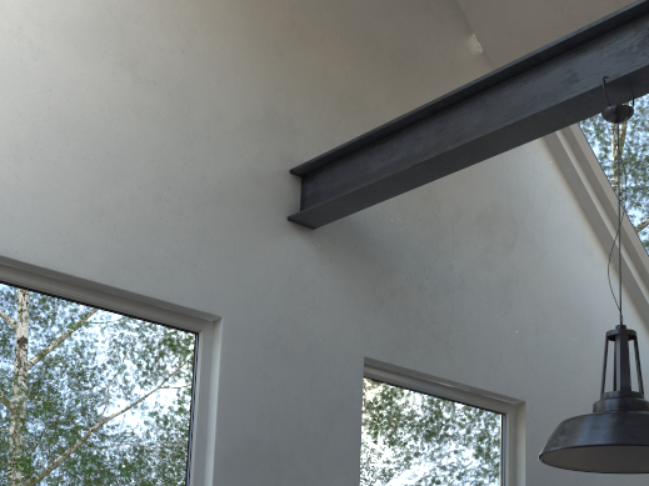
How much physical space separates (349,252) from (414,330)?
0.44 meters

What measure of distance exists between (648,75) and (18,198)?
1.91m

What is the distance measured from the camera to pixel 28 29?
3716 millimetres

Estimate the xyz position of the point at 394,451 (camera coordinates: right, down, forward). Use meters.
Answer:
(0.28, 0.85, 4.45)

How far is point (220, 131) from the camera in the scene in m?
4.16

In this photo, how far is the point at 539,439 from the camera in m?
4.95

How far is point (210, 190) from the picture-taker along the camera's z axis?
4057 mm

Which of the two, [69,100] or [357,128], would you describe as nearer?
[69,100]

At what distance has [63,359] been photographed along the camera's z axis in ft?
11.7

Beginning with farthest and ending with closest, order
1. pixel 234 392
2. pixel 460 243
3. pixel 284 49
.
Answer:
pixel 460 243 → pixel 284 49 → pixel 234 392

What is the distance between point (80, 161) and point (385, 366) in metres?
1.53

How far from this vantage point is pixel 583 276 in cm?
545

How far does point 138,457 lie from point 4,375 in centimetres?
55

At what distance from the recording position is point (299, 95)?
14.7 ft

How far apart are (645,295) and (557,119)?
96.0 inches

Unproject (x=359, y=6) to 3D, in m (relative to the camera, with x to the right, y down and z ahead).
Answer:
(0.15, -0.97, 4.85)

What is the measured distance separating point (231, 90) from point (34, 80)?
835mm

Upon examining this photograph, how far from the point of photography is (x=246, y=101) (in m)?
4.29

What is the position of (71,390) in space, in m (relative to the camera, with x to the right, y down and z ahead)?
(-0.84, 0.48, 3.56)

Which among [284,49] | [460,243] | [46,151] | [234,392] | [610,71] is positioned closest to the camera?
[610,71]

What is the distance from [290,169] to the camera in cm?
435

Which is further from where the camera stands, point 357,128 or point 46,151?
point 357,128

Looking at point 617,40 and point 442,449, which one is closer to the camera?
point 617,40
